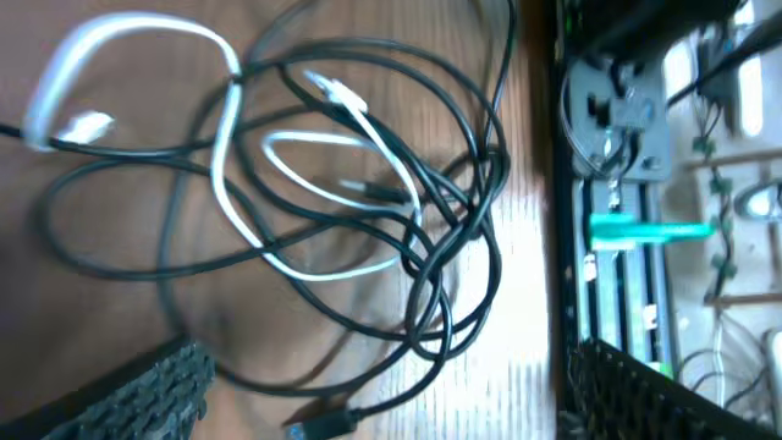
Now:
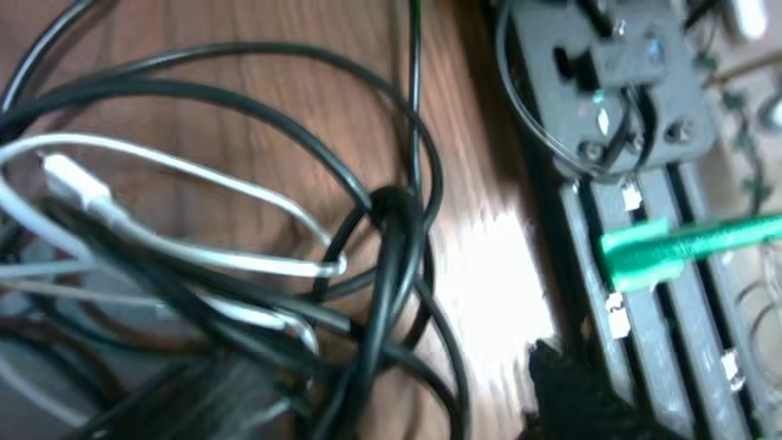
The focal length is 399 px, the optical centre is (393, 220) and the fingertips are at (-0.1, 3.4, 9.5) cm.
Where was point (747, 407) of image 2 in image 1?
[653, 339]
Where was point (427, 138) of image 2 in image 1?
[498, 129]
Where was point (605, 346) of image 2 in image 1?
[578, 282]
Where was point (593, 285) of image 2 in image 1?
[578, 244]
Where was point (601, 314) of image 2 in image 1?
[580, 263]
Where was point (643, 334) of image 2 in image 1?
[602, 281]
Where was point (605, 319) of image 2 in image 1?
[581, 266]
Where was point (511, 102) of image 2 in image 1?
[560, 116]
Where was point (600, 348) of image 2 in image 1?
[574, 284]
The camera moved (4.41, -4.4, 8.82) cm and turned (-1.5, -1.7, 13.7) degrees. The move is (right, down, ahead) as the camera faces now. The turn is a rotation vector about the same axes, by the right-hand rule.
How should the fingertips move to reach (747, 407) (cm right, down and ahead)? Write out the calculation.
Same point in image 1: (653, 339)
Lens distortion: small
With the camera's turn undone = (653, 339) rotated by (1.5, 1.7, -13.7) degrees = (689, 263)
Shift in y = 263 - 407 = -144 px
Pixels from centre = 263 - 220 = 43 px
Depth = (focal length · move down - pixels from centre · move ahead) / shift = (399 · (-4.4) - 43 · 8.82) / (-144) = (-1755.6 - 379.26) / (-144) = -2134.86 / (-144) = 14.8 cm
Right of the camera ≈ 13.3 cm
Down from the camera ≈ 7.1 cm
Offset = (right, down, depth) - fingertips = (13.3, 7.1, 14.8) - (-0.1, 3.4, 9.5) = (13.4, 3.7, 5.3) cm
Would the fingertips close on that exact spot? no
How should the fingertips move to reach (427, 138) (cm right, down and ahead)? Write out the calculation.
Same point in image 1: (498, 129)
Lens distortion: small
With the camera's turn undone = (498, 129) rotated by (1.5, 1.7, -13.7) degrees = (485, 93)
Shift in x = 485 - 427 = 58 px
Pixels from centre = 485 - 393 = 92 px
Depth = (focal length · move right - pixels from centre · move ahead) / shift = (399 · 4.41 - 92 · 8.82) / 58 = (1759.59 - 811.44) / 58 = 948.15 / 58 = 16.3 cm
Right of the camera = (x - centre x) · depth / focal length = (427 - 393) · 16.3 / 399 = 1.4 cm
Down from the camera = (y - centre y) · depth / focal length = (138 - 220) · 16.3 / 399 = -3.3 cm
Offset = (right, down, depth) - fingertips = (1.4, -3.3, 16.3) - (-0.1, 3.4, 9.5) = (1.5, -6.7, 6.8) cm
Would the fingertips close on that exact spot? no
